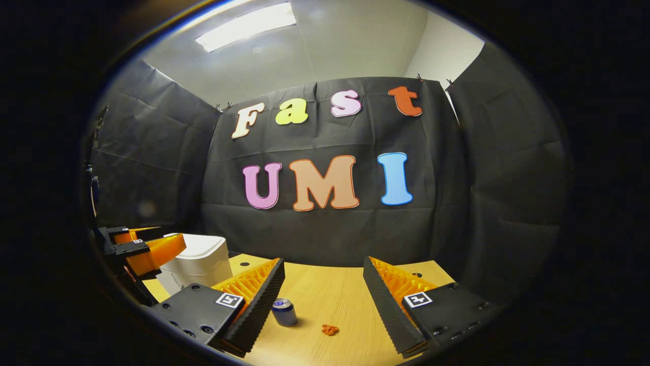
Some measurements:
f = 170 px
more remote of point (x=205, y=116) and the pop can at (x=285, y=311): point (x=205, y=116)
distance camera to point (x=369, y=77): 85.0 cm
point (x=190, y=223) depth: 103.5 cm
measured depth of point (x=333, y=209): 84.7 cm
